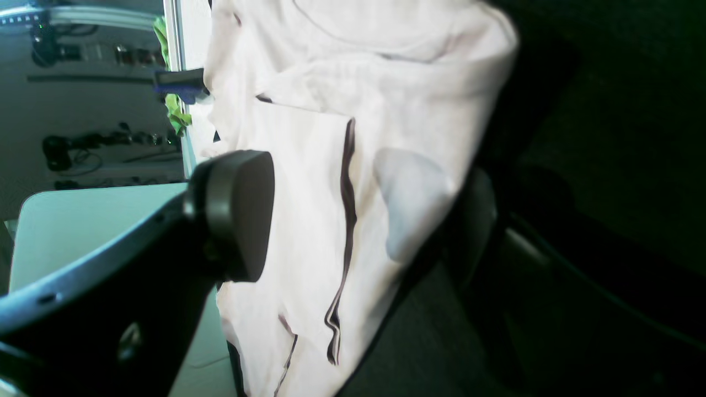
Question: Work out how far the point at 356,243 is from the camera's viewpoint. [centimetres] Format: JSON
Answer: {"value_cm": 17.1}

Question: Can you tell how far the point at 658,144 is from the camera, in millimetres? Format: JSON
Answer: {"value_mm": 66}

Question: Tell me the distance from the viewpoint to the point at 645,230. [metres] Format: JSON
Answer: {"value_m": 0.068}

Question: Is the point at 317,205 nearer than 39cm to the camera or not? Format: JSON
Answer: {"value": true}

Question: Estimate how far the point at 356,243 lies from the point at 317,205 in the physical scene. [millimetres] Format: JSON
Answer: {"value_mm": 49}

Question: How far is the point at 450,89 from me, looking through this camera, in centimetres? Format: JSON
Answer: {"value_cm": 9.4}

